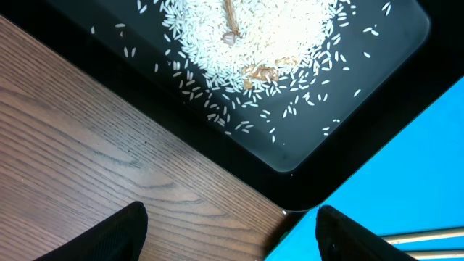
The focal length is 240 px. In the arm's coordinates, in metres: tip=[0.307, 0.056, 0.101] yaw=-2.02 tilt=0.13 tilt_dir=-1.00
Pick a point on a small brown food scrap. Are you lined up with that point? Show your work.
Small brown food scrap: pixel (263, 72)
Where the gripper would land: (223, 128)
Offset right in the image ≈ 0.030 m
Offset up in the image ≈ 0.046 m
Image right, in the arm's axes = (cos(yaw), sin(yaw)) = (cos(-2.02), sin(-2.02)) = (-0.434, -0.901)
Image up, in the arm's axes = (-sin(yaw), cos(yaw)) = (0.901, -0.434)
Move = offset right · image right + offset up · image up = 0.030 · (-0.434, -0.901) + 0.046 · (0.901, -0.434) = (0.028, -0.047) m
Target = tip + move = (0.307, 0.056) + (0.028, -0.047) = (0.335, 0.009) m
Distance to move = √(0.028² + (-0.047)²) = 0.055 m
Lined up (within 0.02 m)? 0.055 ≥ 0.02, so no
